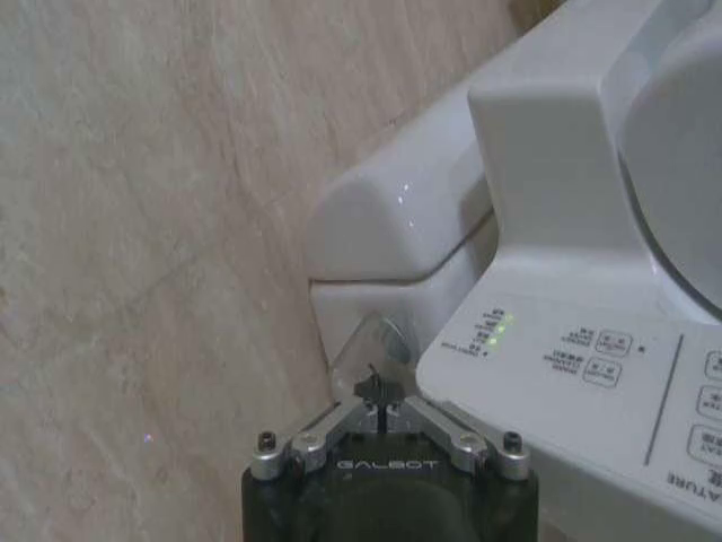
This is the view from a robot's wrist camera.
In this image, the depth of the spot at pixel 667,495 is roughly 129mm.
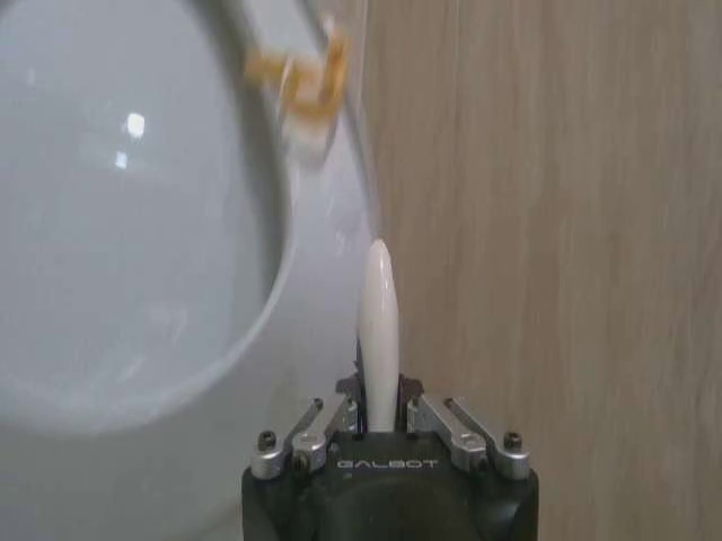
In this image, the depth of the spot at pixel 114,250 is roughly 253mm.
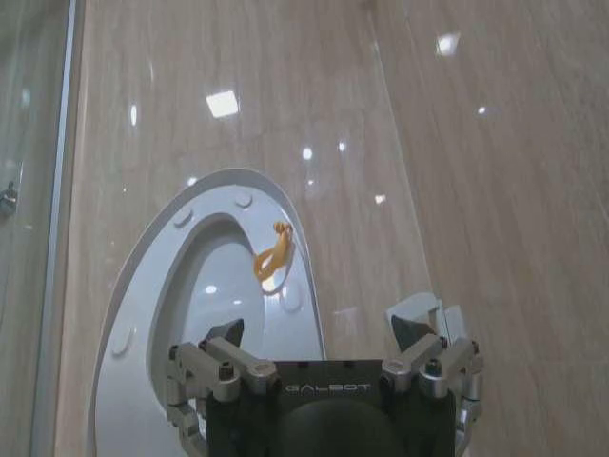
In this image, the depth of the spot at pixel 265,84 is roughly 1062mm.
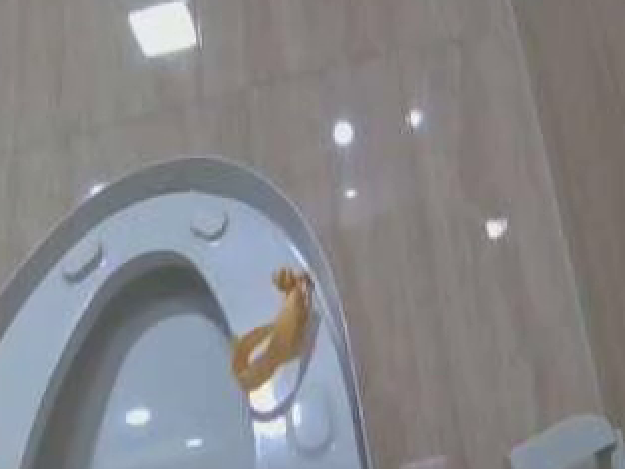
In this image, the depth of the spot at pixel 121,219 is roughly 692mm.
